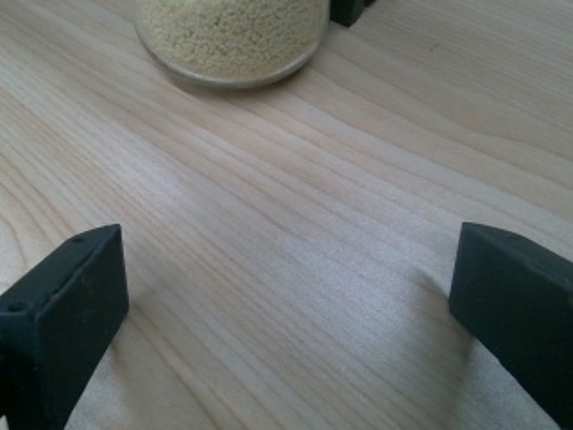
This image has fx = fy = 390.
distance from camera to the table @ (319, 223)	105 millimetres
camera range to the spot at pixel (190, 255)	98 millimetres
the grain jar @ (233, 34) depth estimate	106 millimetres
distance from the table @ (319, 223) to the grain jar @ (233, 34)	57 millimetres
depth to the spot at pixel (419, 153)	119 millimetres
